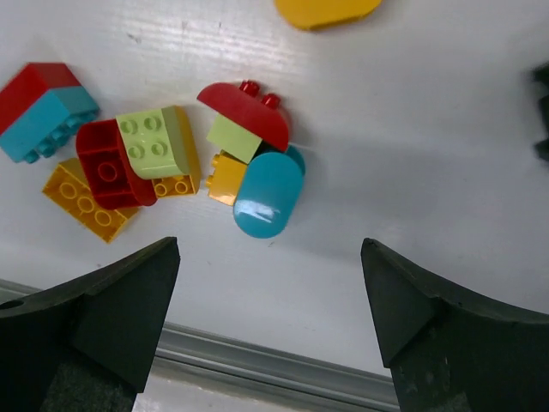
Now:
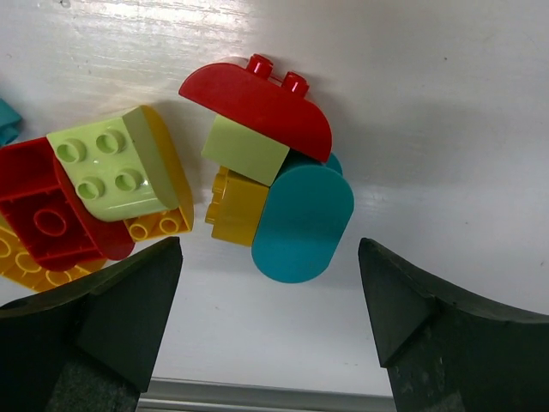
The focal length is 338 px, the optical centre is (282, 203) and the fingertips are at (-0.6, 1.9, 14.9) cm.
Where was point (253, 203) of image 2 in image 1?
[236, 175]
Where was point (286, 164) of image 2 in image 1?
[259, 150]
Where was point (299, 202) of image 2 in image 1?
[266, 177]
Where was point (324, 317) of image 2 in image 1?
[288, 279]
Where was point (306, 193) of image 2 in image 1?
[271, 171]
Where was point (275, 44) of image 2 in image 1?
[264, 75]
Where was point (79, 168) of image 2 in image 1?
[131, 137]
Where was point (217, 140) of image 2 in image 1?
[217, 130]
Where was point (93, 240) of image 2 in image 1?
[131, 187]
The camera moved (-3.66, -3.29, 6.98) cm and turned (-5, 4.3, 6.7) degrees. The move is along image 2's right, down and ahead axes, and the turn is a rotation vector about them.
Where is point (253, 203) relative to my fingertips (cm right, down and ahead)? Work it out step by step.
In image 1: (236, 175)
Lens distortion: small
With the camera's turn undone = (236, 175) rotated by (5, -4.3, -6.7) degrees = (204, 152)
Parallax in y = 152 - 203 = -51 px
Pixels from centre = 152 - 203 = -51 px
Depth = (focal length * move down - pixels from centre * move ahead) / parallax = (338 * (-3.29) - (-51) * 6.98) / (-51) = (-1112.02 - (-355.98)) / (-51) = -756.04 / (-51) = 14.8 cm
Right of the camera = (x - centre x) * depth / focal length = (253 - 282) * 14.8 / 338 = -1.3 cm
Down from the camera = (y - centre y) * depth / focal length = (203 - 203) * 14.8 / 338 = 0.0 cm
From the fingertips = (right, down, depth) - fingertips = (-1.3, 0.0, 14.8) - (-0.6, 1.9, 14.9) = (-0.7, -1.9, -0.1) cm
Would the fingertips close on that exact spot? maybe
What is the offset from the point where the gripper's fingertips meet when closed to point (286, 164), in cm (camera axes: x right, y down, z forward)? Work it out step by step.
In image 1: (259, 150)
Lens distortion: small
With the camera's turn undone = (259, 150) rotated by (5, -4.3, -6.7) degrees = (225, 123)
Parallax in x = 225 - 286 = -61 px
Pixels from centre = 225 - 282 = -57 px
Depth = (focal length * move right - pixels from centre * move ahead) / parallax = (338 * (-3.66) - (-57) * 6.98) / (-61) = (-1237.08 - (-397.86)) / (-61) = -839.22 / (-61) = 13.8 cm
Right of the camera = (x - centre x) * depth / focal length = (286 - 282) * 13.8 / 338 = 0.2 cm
Down from the camera = (y - centre y) * depth / focal length = (164 - 203) * 13.8 / 338 = -1.6 cm
From the fingertips = (right, down, depth) - fingertips = (0.2, -1.6, 13.8) - (-0.6, 1.9, 14.9) = (0.8, -3.5, -1.1) cm
Would the fingertips close on that exact spot? no
